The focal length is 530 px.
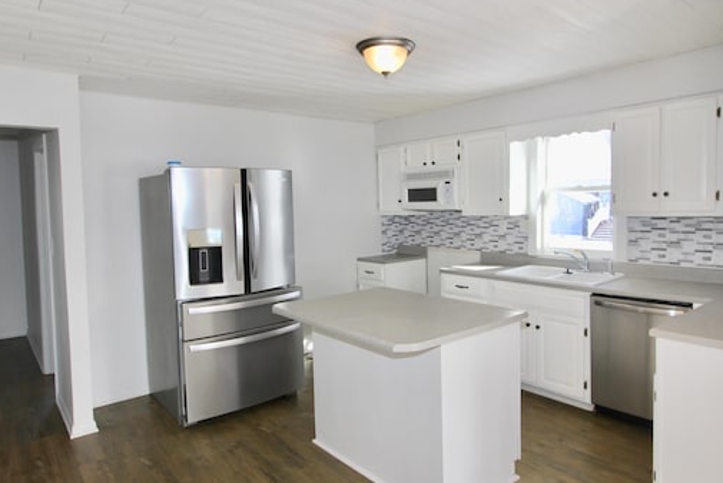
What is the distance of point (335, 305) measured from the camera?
9.31ft

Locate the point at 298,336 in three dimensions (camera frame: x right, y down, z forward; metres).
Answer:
(-0.47, 0.71, 3.92)

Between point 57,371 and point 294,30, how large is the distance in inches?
118

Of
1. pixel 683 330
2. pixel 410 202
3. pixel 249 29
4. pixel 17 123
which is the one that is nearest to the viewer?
pixel 683 330

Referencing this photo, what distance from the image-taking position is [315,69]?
10.6 feet

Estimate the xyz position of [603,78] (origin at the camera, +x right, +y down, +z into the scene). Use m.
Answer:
(1.60, -1.08, 3.56)

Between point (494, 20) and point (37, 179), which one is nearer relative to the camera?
point (494, 20)

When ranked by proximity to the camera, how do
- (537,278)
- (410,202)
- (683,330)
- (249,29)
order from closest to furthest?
1. (683,330)
2. (249,29)
3. (537,278)
4. (410,202)

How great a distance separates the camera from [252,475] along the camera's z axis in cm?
277

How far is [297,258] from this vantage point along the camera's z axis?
15.8 feet

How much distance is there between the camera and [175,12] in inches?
90.2

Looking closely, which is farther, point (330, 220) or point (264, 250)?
point (330, 220)

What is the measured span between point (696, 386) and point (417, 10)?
1.92m

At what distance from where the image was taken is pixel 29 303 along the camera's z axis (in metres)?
5.73

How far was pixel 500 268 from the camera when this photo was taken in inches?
165

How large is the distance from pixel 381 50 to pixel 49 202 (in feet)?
8.15

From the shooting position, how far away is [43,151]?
3.57m

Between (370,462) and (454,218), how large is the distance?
273 centimetres

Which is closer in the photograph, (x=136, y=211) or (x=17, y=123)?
(x=17, y=123)

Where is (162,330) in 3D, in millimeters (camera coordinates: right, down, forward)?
(-1376, 615, 3626)

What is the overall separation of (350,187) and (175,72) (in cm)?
228

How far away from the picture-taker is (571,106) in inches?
147

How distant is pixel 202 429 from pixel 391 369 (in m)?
1.60
